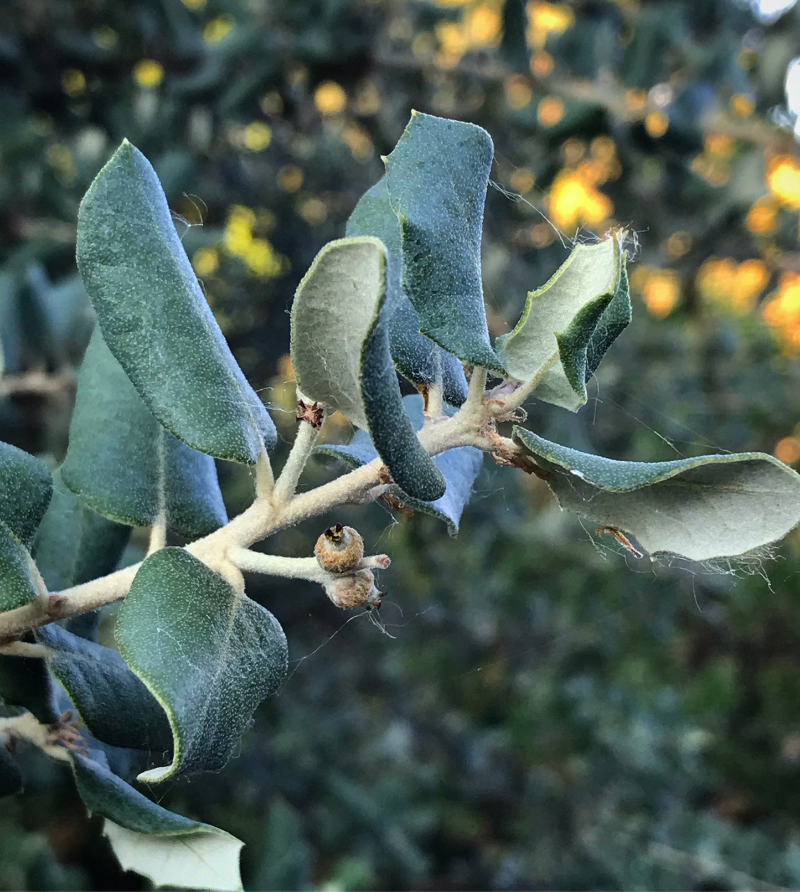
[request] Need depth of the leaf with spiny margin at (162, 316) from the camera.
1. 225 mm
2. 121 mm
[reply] 2
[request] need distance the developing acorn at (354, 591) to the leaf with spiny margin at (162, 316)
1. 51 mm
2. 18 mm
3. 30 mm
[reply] 3
